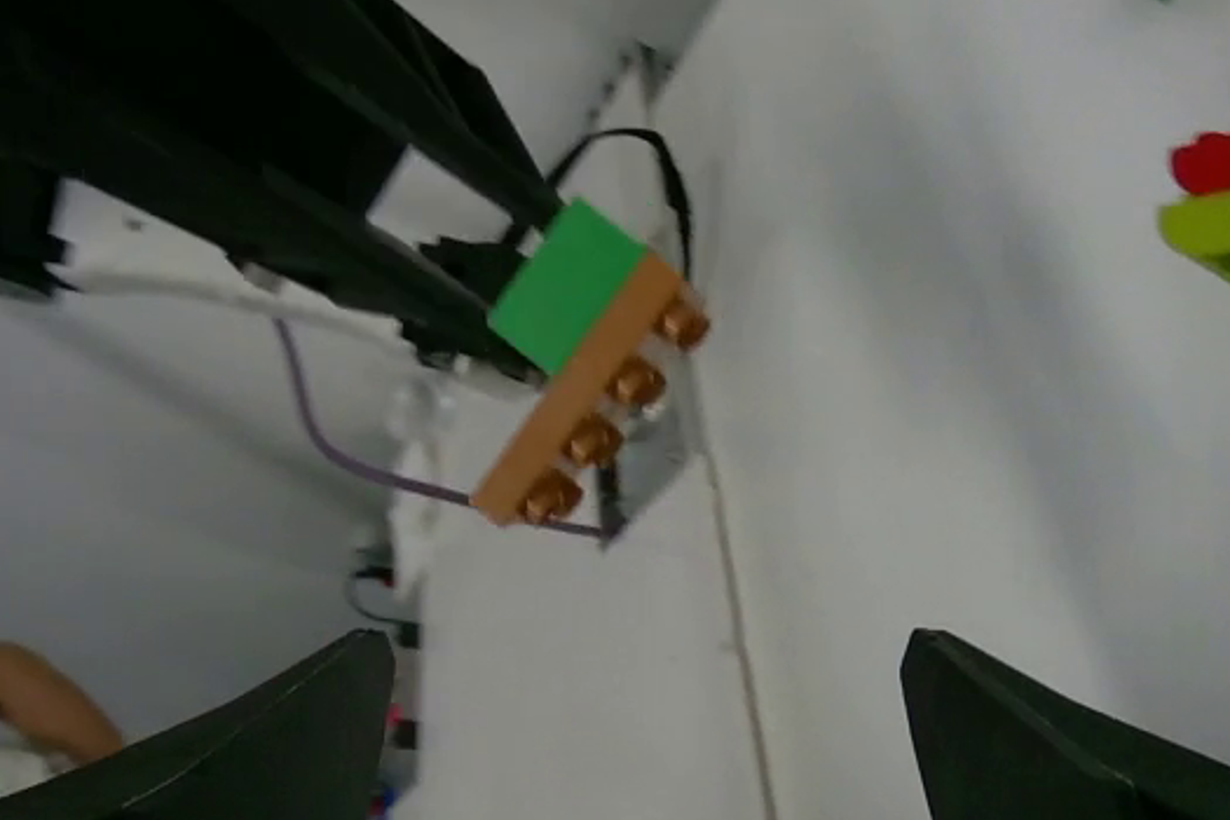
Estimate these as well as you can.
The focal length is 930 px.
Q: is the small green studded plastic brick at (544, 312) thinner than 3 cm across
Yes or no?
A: Yes.
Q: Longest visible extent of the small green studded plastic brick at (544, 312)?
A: 3.1 cm.
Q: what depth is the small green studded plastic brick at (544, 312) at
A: 18.6 cm.
